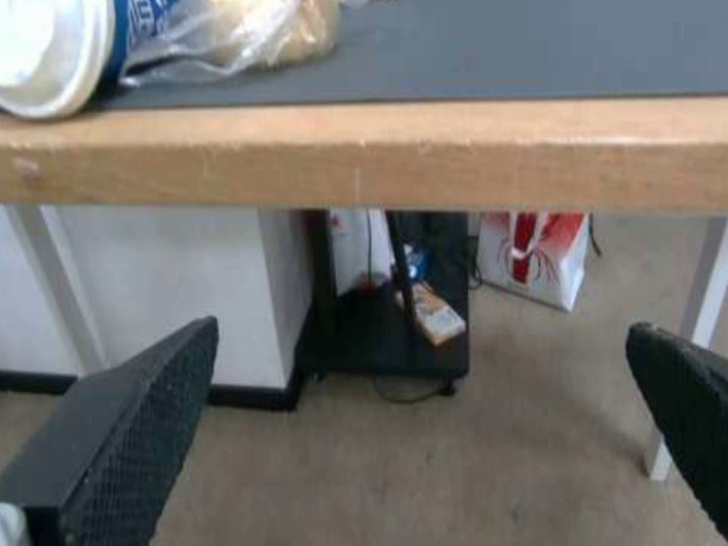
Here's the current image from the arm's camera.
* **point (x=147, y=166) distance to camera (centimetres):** 21.5
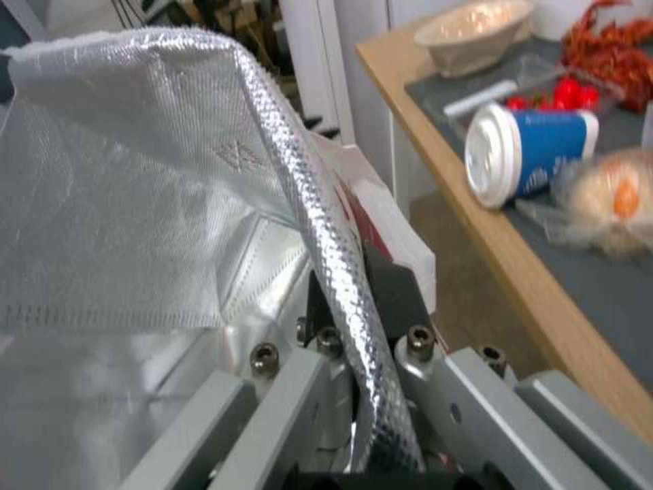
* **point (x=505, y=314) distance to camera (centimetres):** 112.9
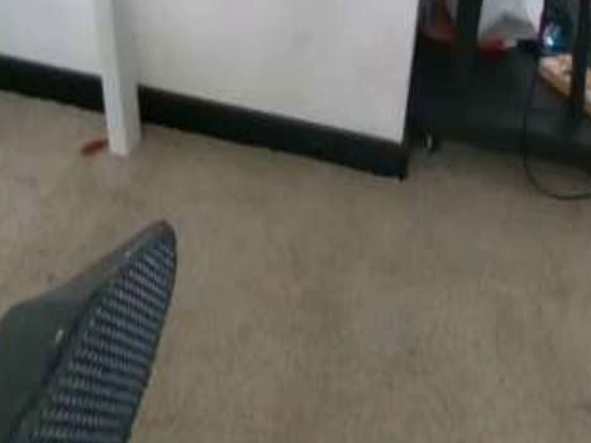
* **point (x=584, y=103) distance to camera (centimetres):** 99.5
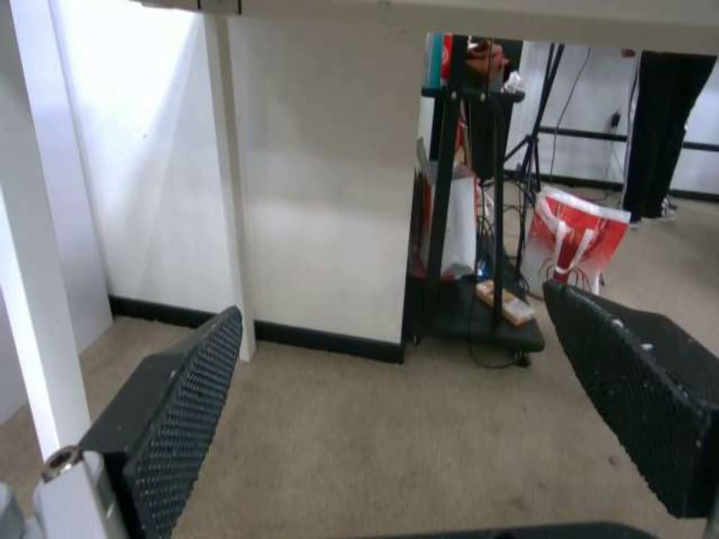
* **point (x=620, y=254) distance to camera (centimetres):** 177.6
